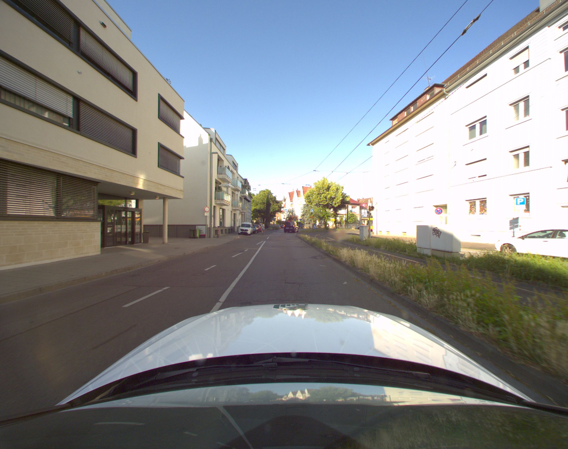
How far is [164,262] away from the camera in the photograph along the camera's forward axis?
9.31 meters

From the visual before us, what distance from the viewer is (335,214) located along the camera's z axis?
52.3 meters

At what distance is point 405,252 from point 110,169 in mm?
14848

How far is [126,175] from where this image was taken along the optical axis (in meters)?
10.7

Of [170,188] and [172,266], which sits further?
[170,188]

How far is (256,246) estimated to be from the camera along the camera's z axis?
15.0 meters

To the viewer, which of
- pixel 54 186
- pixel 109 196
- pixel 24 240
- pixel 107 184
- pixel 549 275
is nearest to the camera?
pixel 549 275

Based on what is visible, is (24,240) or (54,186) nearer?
(24,240)

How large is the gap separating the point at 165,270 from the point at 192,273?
128 cm

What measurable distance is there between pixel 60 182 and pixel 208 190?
13485 millimetres

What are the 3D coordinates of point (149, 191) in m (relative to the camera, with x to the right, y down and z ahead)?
(-8.08, -1.80, 12.41)

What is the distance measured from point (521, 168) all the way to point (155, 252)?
75.1ft

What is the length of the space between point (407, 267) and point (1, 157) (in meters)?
11.6

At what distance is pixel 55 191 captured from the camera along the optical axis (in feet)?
26.8

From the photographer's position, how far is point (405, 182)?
80.9 feet

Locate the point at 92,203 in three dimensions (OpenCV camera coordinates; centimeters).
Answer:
(-887, -89, 963)

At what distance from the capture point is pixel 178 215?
22721 mm

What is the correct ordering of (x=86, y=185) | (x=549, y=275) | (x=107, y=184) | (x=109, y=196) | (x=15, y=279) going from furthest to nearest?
(x=109, y=196), (x=107, y=184), (x=86, y=185), (x=15, y=279), (x=549, y=275)

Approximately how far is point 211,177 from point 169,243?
818 cm

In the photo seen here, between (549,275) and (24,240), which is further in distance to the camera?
(24,240)

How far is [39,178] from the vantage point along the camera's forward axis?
7.48 metres

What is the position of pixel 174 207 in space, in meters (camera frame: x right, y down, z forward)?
(-12.19, -1.72, 22.85)

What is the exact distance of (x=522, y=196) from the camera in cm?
1375
